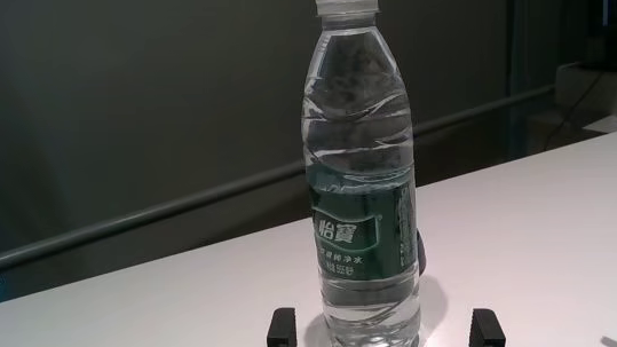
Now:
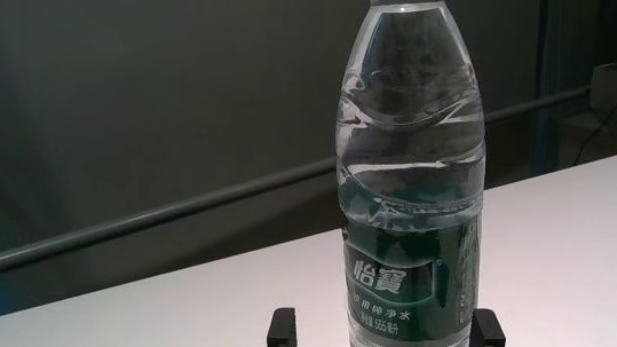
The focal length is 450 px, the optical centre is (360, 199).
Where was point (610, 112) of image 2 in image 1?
[572, 108]
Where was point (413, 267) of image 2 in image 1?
[361, 221]
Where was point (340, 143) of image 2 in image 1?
[304, 134]
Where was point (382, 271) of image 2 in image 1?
[339, 226]
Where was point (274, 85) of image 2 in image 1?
[257, 90]
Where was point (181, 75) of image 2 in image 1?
[170, 82]
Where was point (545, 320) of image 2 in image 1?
[486, 278]
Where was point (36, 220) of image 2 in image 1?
[37, 221]
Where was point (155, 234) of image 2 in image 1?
[149, 232]
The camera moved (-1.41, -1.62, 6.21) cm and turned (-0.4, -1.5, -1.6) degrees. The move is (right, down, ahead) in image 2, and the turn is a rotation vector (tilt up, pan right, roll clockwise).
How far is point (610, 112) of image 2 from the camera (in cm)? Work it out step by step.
Match in image 1: (572, 108)
Lens distortion: small
With the camera's turn undone = (572, 108) rotated by (0.4, 1.5, 1.6) degrees = (589, 110)
Parallax in x = 589 - 610 = -21 px
Pixels from centre = 589 - 360 = 229 px
Depth = (focal length * move right - pixels from centre * move ahead) / parallax = (450 * (-1.41) - 229 * 6.21) / (-21) = (-634.5 - 1422.09) / (-21) = -2056.59 / (-21) = 97.9 cm
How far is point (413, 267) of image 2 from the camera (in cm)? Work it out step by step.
Match in image 1: (361, 221)
Lens distortion: small
With the camera's turn undone = (361, 221) rotated by (0.4, 1.5, 1.6) degrees = (372, 218)
Parallax in y = 218 - 267 = -49 px
Pixels from centre = 218 - 199 = 19 px
Depth = (focal length * move down - pixels from centre * move ahead) / parallax = (450 * (-1.62) - 19 * 6.21) / (-49) = (-729 - 117.99) / (-49) = -846.99 / (-49) = 17.3 cm
